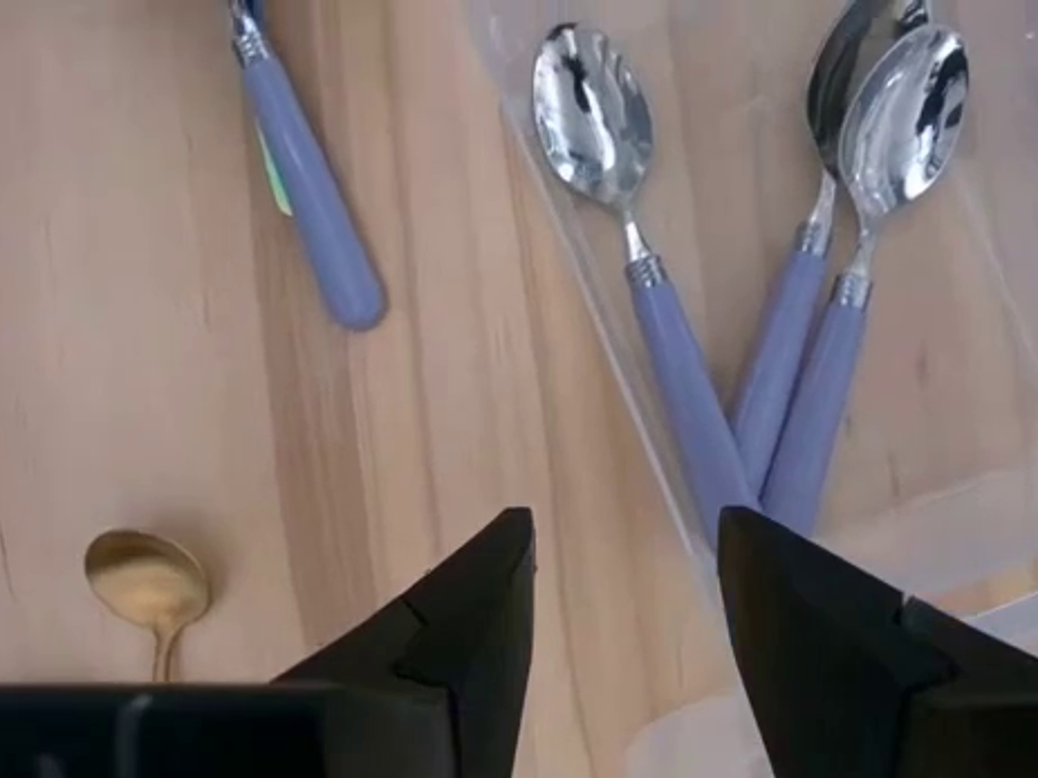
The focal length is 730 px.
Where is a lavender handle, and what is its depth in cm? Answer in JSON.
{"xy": [306, 191], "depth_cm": 22.6}
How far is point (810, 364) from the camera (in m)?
0.221
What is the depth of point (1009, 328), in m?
0.229
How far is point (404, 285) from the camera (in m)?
0.235
